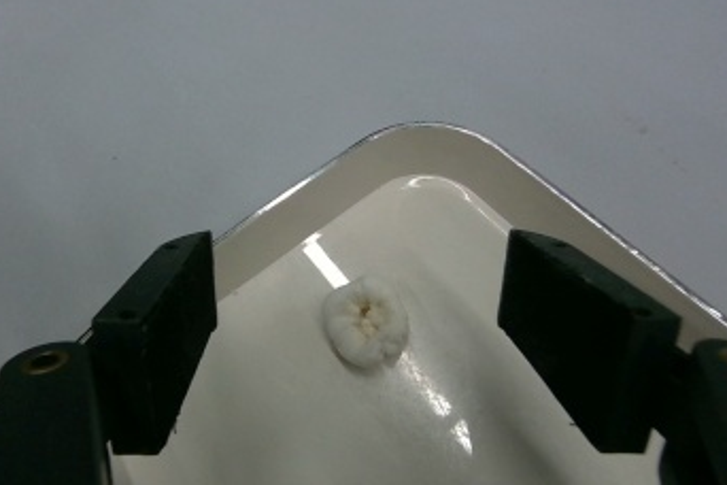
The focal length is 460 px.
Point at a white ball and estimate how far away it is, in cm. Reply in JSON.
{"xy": [364, 313], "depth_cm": 12.1}
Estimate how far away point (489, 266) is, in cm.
13.4
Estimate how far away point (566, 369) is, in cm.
7.8
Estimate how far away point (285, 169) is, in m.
0.164
